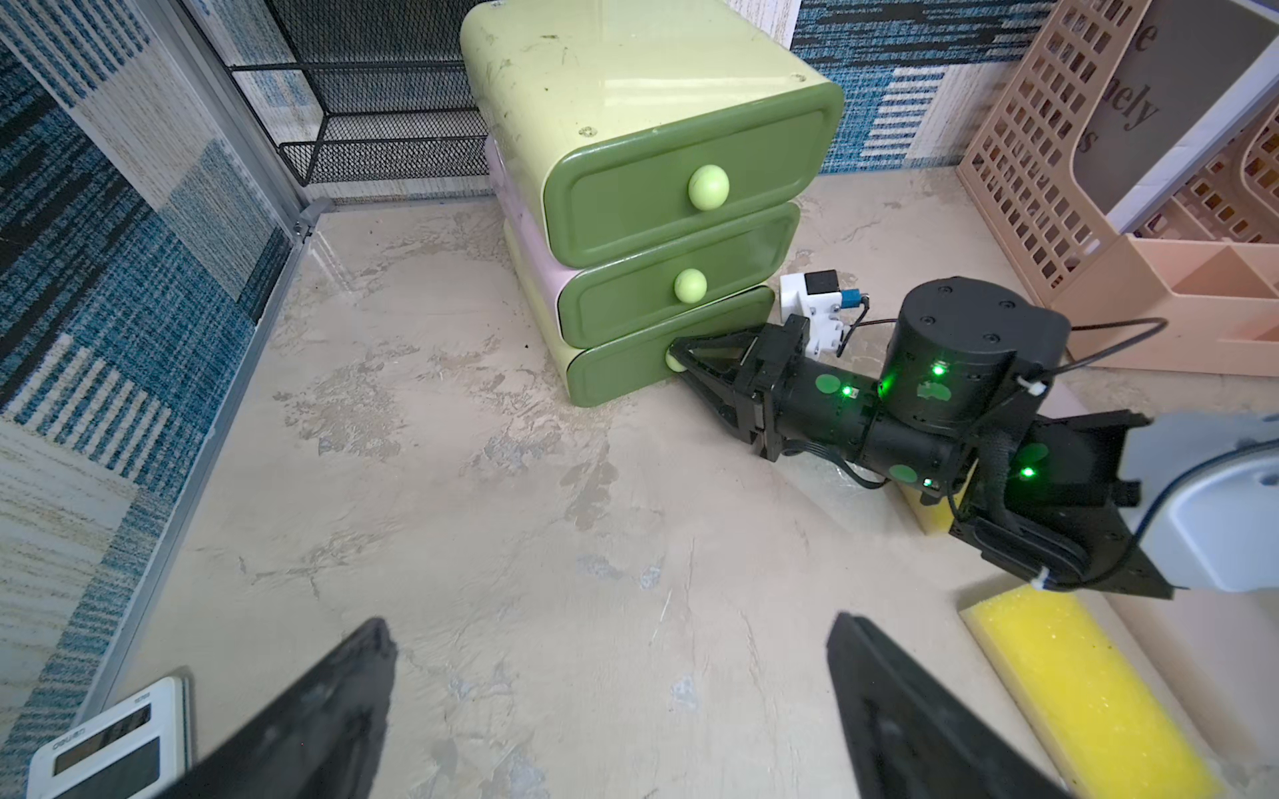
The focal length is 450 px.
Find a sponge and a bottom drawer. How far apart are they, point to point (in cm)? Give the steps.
Sponge: at (1121, 750), depth ≈ 26.4 cm
Bottom drawer: at (601, 373), depth ≈ 37.2 cm
Difference in the image plane ≈ 37.7 cm
Depth difference = 37.2 − 26.4 = 10.8 cm
Straight-line distance = √(difference in the image plane² + depth difference²) = √(37.7² + 10.8²) = 39.2 cm
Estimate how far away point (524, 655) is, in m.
0.304
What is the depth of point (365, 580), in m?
0.332
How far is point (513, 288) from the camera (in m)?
0.496
